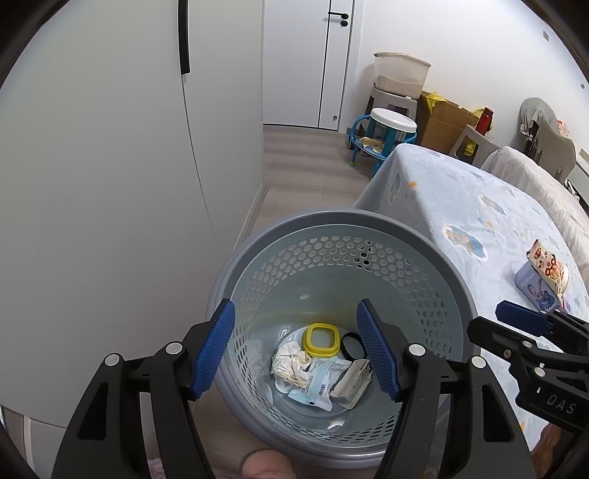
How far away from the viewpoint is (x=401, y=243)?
0.840 feet

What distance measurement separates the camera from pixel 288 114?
1573 mm

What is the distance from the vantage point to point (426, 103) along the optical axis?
106.7 centimetres

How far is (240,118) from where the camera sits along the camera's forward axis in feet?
1.873

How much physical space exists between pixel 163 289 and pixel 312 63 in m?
1.700

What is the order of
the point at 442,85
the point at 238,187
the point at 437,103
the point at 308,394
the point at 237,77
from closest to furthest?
the point at 308,394 → the point at 237,77 → the point at 238,187 → the point at 437,103 → the point at 442,85

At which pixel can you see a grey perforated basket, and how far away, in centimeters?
[331,217], 26.1 centimeters

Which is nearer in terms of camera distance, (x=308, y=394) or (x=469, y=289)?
(x=469, y=289)

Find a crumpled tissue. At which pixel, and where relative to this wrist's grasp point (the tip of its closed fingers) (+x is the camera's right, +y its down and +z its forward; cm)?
(291, 364), offset (-0.8, 15.5, 21.5)

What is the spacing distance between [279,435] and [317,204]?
973 mm

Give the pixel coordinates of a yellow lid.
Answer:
(320, 341)

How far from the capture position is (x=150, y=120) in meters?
0.235

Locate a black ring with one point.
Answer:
(351, 344)

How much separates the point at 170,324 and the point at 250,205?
0.579 metres

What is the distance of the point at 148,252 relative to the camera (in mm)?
307

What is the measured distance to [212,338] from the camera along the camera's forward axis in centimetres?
8.6

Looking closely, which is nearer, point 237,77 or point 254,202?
point 237,77

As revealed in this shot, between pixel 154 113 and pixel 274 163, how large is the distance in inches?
41.45

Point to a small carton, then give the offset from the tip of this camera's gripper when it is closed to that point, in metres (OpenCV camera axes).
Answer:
(351, 380), offset (0.095, 0.184, 0.201)

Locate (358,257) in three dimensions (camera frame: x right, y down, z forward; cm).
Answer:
(8.6, 0.7, 30.0)

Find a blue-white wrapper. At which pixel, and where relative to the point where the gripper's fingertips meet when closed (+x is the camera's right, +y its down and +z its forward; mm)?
(317, 383), offset (35, 181, 194)

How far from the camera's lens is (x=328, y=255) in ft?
0.991

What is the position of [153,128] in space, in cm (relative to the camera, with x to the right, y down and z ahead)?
(-21.0, -18.3, 24.9)
